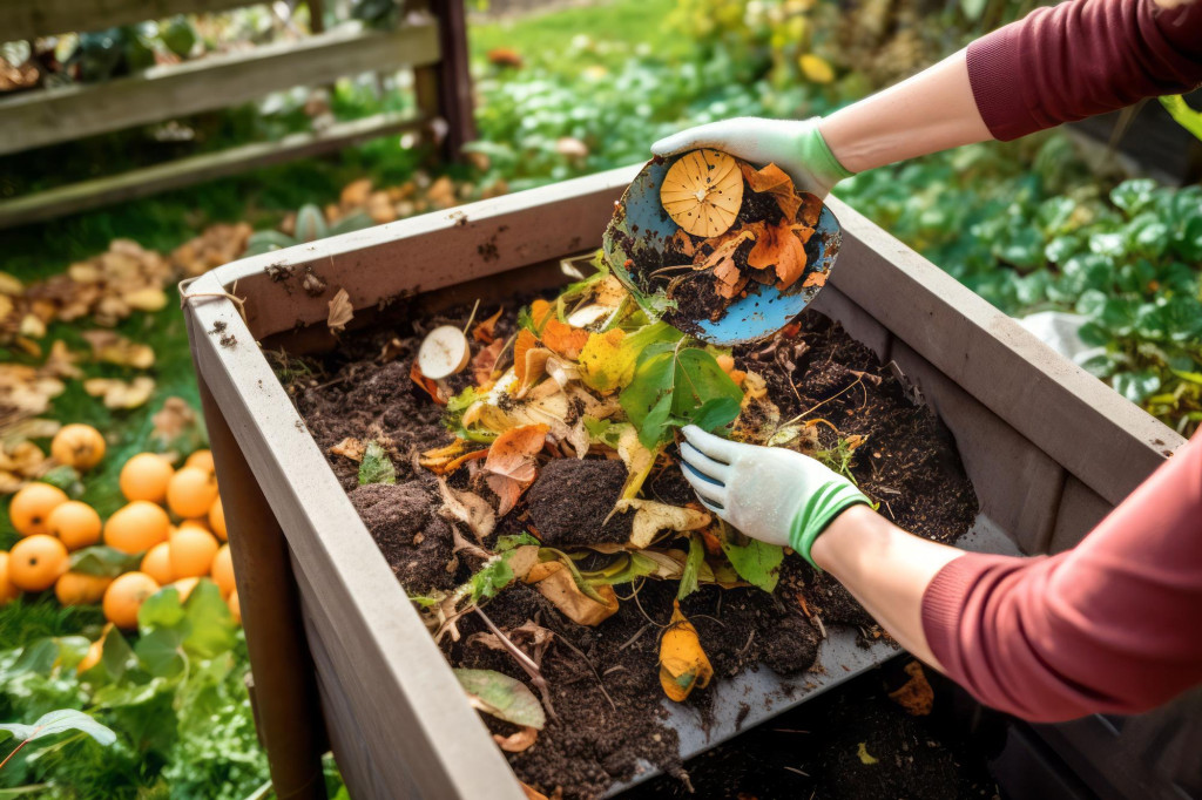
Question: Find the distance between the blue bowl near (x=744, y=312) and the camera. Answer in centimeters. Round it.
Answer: Depth: 118 centimeters.

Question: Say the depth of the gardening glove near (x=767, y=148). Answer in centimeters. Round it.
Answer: Close to 120 centimeters.

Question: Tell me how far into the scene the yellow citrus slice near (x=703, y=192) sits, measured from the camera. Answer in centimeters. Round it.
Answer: Depth: 118 centimeters.

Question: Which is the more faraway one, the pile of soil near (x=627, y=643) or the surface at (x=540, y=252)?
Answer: Probably the surface at (x=540, y=252).

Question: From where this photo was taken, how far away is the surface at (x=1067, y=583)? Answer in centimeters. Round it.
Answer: It's 83 centimeters away.

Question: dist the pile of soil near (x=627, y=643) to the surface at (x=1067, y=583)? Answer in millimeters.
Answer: roughly 379 millimeters

